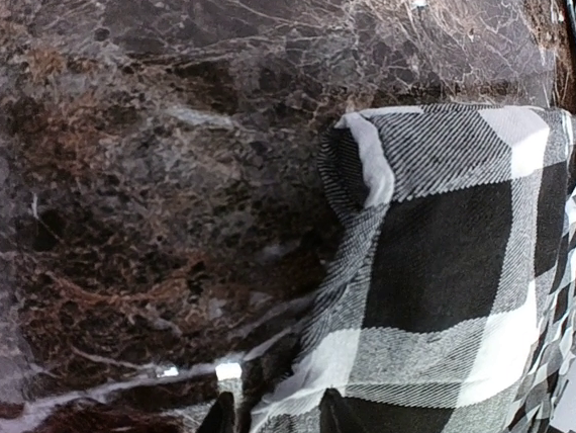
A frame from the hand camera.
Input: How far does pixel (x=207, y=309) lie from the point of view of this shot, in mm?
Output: Roughly 89 millimetres.
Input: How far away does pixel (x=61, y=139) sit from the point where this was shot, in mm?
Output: I'd say 63 millimetres.
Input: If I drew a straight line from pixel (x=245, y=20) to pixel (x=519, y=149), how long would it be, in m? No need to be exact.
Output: Somewhere around 0.08 metres.
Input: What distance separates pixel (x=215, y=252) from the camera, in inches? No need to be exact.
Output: Around 3 inches.
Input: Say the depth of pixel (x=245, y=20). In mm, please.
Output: The depth is 78 millimetres.
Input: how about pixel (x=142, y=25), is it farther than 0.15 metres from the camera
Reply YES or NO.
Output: NO
